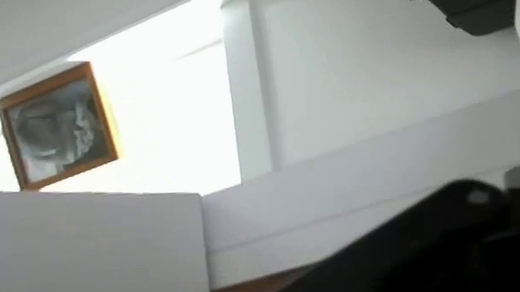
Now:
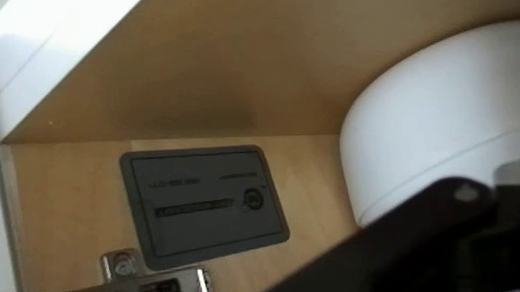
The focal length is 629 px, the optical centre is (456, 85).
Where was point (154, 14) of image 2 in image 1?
hidden
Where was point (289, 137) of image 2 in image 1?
hidden
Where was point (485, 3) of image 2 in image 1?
out of view
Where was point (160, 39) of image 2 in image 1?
hidden
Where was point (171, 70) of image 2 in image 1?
hidden
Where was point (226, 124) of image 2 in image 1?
hidden
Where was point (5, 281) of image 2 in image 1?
out of view
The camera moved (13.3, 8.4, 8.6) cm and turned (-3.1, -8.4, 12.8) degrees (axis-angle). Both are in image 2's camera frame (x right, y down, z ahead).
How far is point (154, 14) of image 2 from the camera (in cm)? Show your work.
Match in image 1: hidden, so can't triangulate
Estimated depth ≈ 23.2 cm
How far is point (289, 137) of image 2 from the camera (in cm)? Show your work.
Match in image 1: hidden, so can't triangulate
Estimated depth ≈ 38.9 cm
